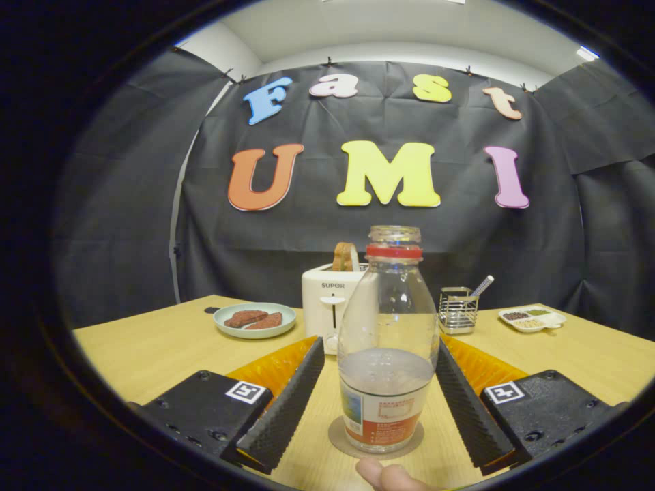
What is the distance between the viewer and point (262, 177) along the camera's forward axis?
0.794 meters

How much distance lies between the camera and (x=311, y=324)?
12.20 inches

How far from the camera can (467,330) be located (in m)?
0.361

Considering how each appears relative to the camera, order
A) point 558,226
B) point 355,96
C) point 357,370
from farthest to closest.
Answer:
point 355,96
point 558,226
point 357,370

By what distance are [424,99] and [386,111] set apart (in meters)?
0.203

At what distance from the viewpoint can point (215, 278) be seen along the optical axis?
0.797m

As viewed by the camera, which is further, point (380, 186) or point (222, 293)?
point (222, 293)

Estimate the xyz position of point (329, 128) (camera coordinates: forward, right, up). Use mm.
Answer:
(772, -20, 525)

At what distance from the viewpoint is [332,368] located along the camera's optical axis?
26.7 cm

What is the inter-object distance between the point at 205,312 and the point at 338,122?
869mm

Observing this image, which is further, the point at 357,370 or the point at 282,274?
the point at 282,274

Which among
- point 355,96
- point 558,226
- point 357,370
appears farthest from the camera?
point 355,96

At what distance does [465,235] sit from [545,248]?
1.233 feet

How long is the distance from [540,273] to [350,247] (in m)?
0.744

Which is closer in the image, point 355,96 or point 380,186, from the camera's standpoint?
point 380,186

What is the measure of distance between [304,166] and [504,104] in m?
1.037

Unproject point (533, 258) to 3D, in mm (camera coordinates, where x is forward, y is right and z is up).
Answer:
(553, 730, -49)

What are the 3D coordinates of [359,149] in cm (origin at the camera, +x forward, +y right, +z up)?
(73.4, 9.7, 39.7)

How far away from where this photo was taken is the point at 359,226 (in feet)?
2.265

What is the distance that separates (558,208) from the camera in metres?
0.527

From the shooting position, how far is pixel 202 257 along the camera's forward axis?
817 millimetres

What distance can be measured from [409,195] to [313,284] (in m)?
0.520

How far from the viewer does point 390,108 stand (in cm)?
73.7
